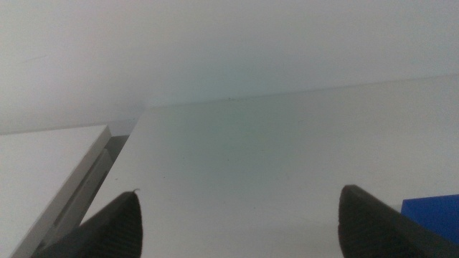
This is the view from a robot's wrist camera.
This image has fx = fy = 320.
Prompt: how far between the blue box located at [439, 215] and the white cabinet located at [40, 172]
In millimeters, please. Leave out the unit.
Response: 518

